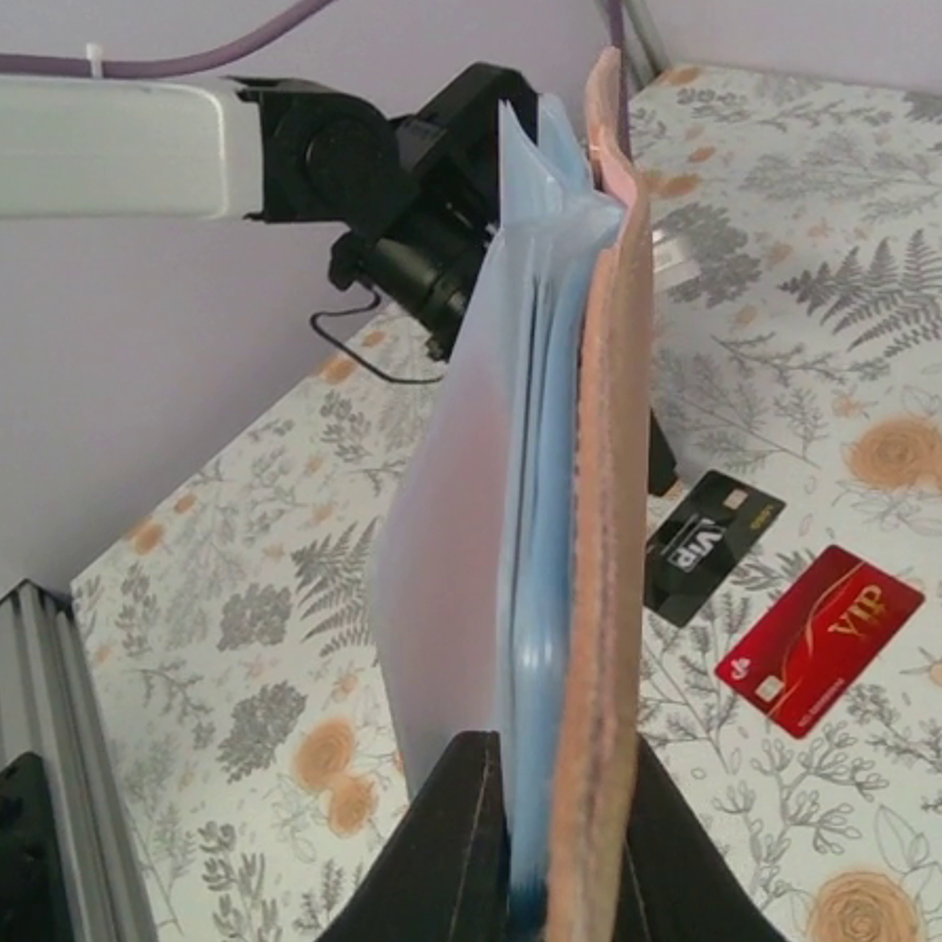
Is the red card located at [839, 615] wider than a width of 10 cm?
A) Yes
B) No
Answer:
B)
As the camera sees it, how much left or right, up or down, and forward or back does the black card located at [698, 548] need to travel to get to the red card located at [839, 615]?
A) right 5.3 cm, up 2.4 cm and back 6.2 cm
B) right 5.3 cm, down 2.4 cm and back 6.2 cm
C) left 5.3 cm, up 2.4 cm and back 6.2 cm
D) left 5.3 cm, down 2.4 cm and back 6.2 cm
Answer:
B)
